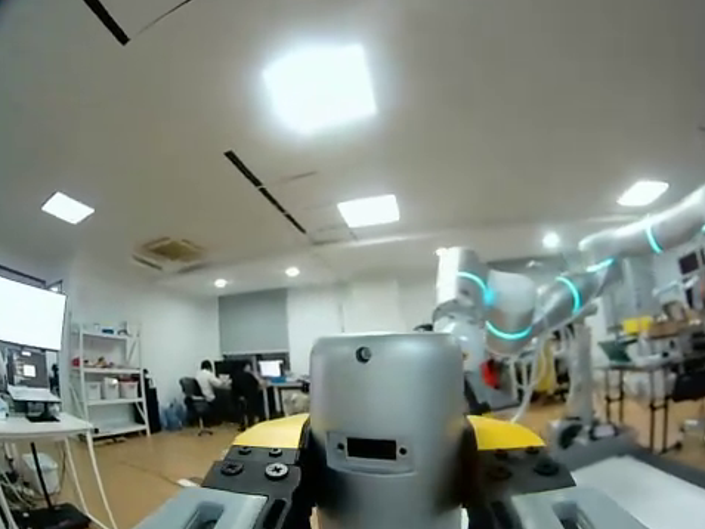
Of point column 463, row 327 and point column 457, row 86, the shallower in depth is point column 463, row 327.
The camera sees point column 424, row 24 at a depth of 1.32 m.
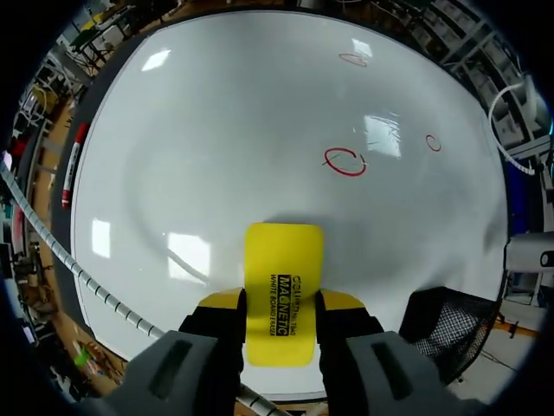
Of point column 189, row 247 and point column 279, row 320, the shallower in depth is point column 279, row 320.
The camera sees point column 338, row 233 at a depth of 0.15 m.
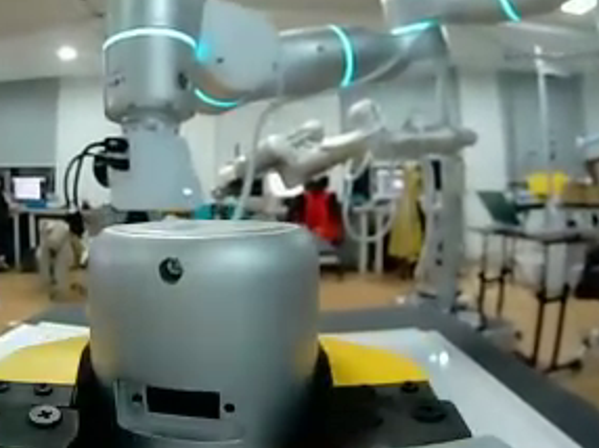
Of point column 530, row 264 and point column 200, row 28, the shallower in depth is point column 200, row 28.
The camera sees point column 327, row 11 at a depth of 3.86 m.
